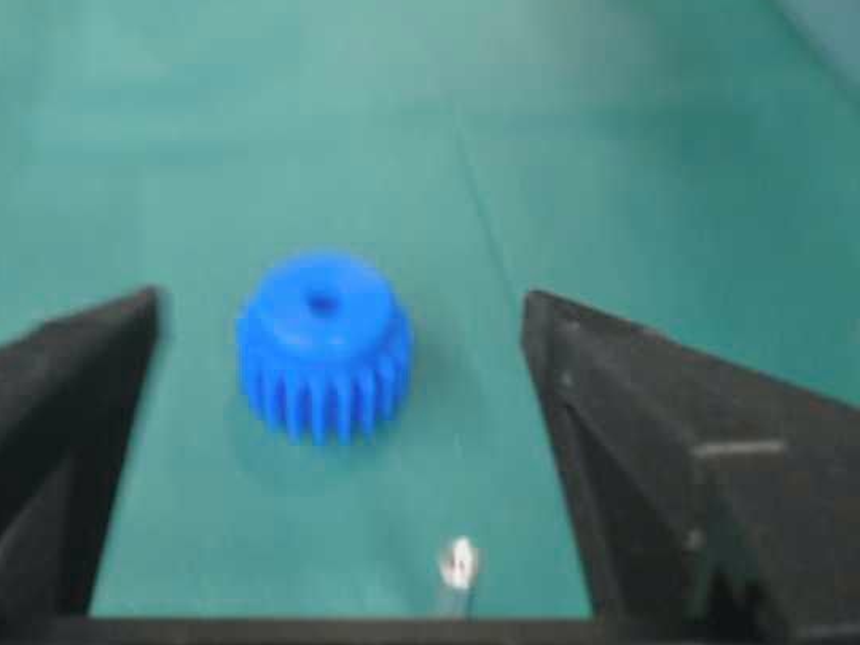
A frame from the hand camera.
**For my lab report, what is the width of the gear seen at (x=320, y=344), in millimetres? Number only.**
62

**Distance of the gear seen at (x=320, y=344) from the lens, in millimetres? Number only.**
356

